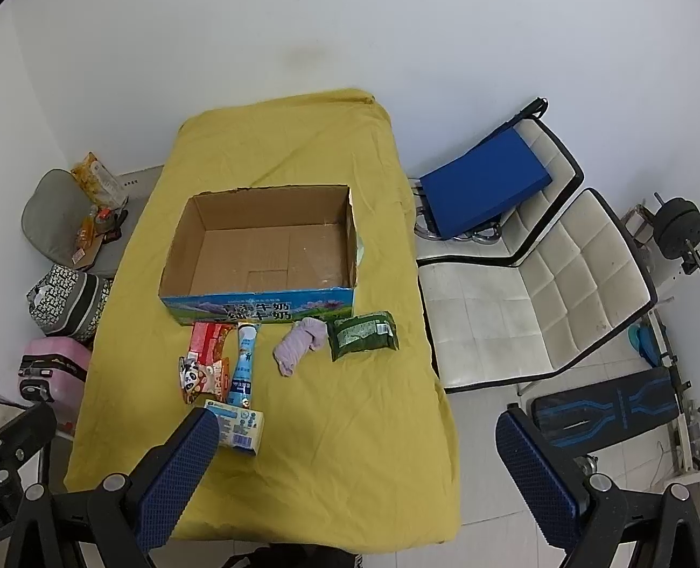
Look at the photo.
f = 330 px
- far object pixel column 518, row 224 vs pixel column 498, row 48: pixel column 518, row 224
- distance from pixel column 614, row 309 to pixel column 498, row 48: 859 mm
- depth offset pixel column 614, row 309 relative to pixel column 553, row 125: -369 mm
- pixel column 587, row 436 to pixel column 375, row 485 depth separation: 628 mm
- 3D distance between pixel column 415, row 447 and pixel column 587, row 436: 1192 mm
